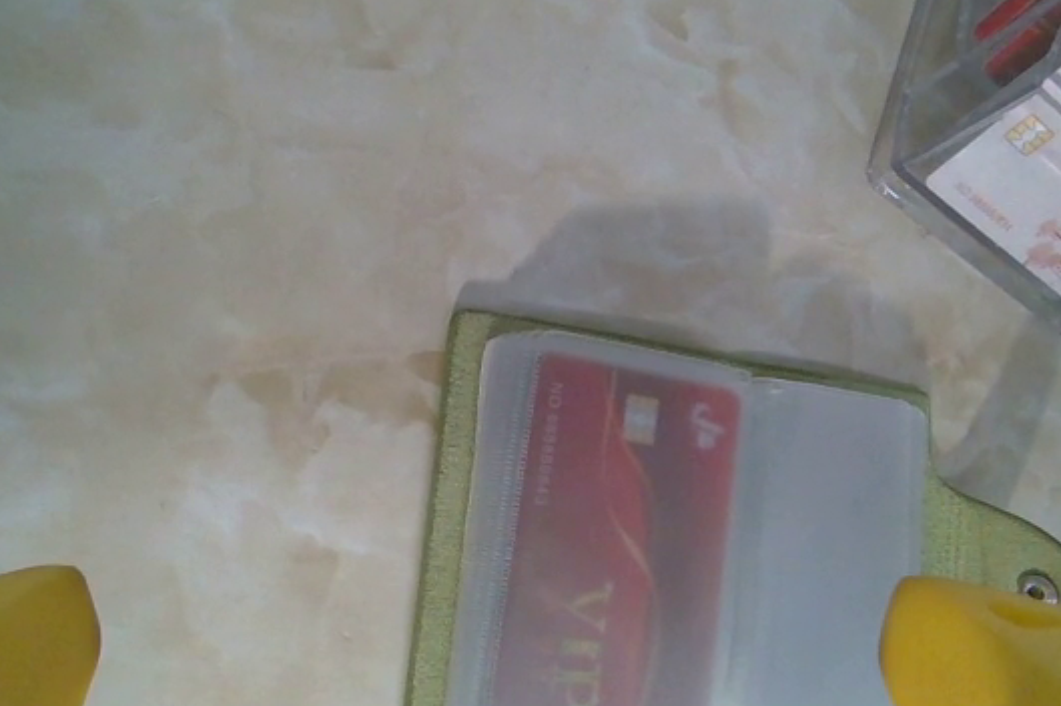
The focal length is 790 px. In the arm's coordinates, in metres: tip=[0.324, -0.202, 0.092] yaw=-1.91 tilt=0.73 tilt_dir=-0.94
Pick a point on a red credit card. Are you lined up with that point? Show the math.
Red credit card: at (608, 624)
Going straight down, the gripper lands at: (318, 531)
Error right in the picture ≈ 0.064 m
Error up in the picture ≈ -0.023 m
Picture right, in the arm's axes = (cos(yaw), sin(yaw)) = (cos(-1.91), sin(-1.91)) = (-0.333, -0.943)
Picture up, in the arm's axes = (-sin(yaw), cos(yaw)) = (0.943, -0.333)
Move = error right × picture right + error up × picture up = 0.064 × (-0.333, -0.943) + (-0.023) × (0.943, -0.333) = (-0.043, -0.053) m
Target = tip + move = (0.324, -0.202) + (-0.043, -0.053) = (0.281, -0.255) m
Length of the move = √((-0.043)² + (-0.053)²) = 0.068 m
Lined up (within 0.02 m)? 0.068 ≥ 0.02, so no
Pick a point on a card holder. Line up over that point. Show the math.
Card holder: at (809, 504)
Going straight down, the gripper lands at: (318, 531)
Error right in the picture ≈ 0.124 m
Error up in the picture ≈ 0.002 m
Picture right, in the arm's axes = (cos(yaw), sin(yaw)) = (cos(-1.91), sin(-1.91)) = (-0.333, -0.943)
Picture up, in the arm's axes = (-sin(yaw), cos(yaw)) = (0.943, -0.333)
Move = error right × picture right + error up × picture up = 0.124 × (-0.333, -0.943) + 0.002 × (0.943, -0.333) = (-0.039, -0.118) m
Target = tip + move = (0.324, -0.202) + (-0.039, -0.118) = (0.285, -0.320) m
Length of the move = √((-0.039)² + (-0.118)²) = 0.124 m
Lined up before the move (within 0.02 m)? 0.124 ≥ 0.02, so no
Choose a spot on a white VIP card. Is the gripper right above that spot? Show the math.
White VIP card: at (1045, 179)
Going straight down, the gripper lands at: (318, 531)
Error right in the picture ≈ 0.208 m
Error up in the picture ≈ 0.096 m
Picture right, in the arm's axes = (cos(yaw), sin(yaw)) = (cos(-1.91), sin(-1.91)) = (-0.333, -0.943)
Picture up, in the arm's axes = (-sin(yaw), cos(yaw)) = (0.943, -0.333)
Move = error right × picture right + error up × picture up = 0.208 × (-0.333, -0.943) + 0.096 × (0.943, -0.333) = (0.021, -0.228) m
Target = tip + move = (0.324, -0.202) + (0.021, -0.228) = (0.345, -0.430) m
Length of the move = √(0.021² + (-0.228)²) = 0.229 m
Lined up (within 0.02 m)? 0.229 ≥ 0.02, so no
